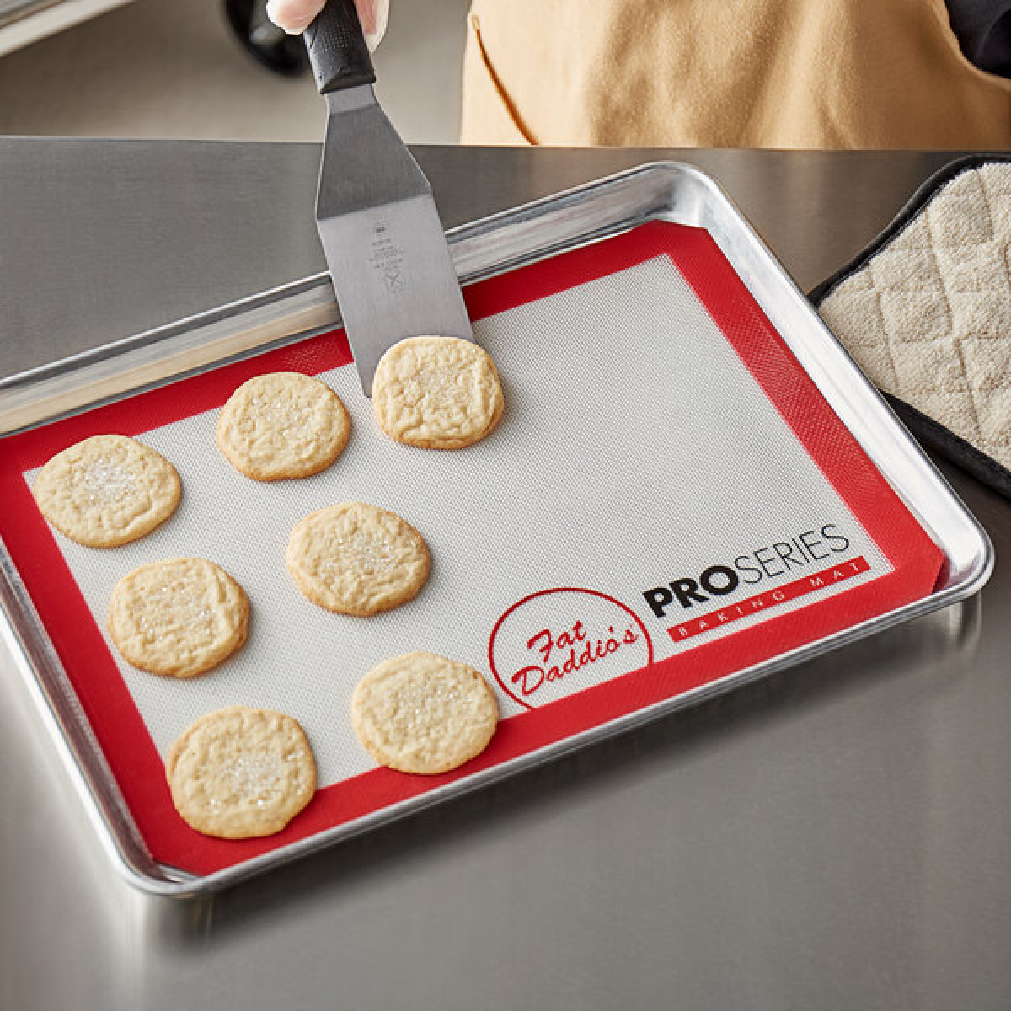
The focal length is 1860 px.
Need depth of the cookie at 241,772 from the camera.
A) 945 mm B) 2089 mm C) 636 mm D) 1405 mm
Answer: A
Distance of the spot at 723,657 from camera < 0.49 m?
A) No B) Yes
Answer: A
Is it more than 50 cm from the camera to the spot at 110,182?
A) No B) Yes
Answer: B
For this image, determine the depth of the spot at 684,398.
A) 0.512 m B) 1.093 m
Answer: B
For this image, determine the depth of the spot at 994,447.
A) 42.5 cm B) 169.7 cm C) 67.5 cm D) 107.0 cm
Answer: D
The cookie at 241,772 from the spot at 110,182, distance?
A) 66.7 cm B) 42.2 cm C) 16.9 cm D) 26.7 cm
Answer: B
